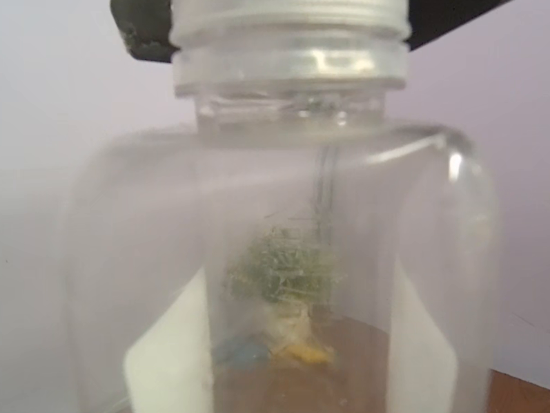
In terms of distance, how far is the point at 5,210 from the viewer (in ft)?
1.56

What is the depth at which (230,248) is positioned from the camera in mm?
88

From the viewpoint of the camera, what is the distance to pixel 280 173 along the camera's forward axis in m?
0.09

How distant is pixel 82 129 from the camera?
1.726 feet

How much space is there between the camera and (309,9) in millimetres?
67

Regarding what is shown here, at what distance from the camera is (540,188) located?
63.0 centimetres

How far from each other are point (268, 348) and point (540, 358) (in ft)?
2.31

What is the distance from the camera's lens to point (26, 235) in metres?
0.49

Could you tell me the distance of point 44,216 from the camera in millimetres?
505

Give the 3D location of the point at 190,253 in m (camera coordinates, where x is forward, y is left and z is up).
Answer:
(0.088, 0.016, -0.009)

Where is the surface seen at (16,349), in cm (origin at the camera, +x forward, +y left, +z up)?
(49.5, 28.5, -14.8)

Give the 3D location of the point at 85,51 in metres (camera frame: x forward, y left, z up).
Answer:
(0.517, 0.209, 0.156)

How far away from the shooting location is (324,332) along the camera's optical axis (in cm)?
9.3

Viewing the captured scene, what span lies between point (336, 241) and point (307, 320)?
16 millimetres

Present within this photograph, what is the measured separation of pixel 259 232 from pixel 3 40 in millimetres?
475
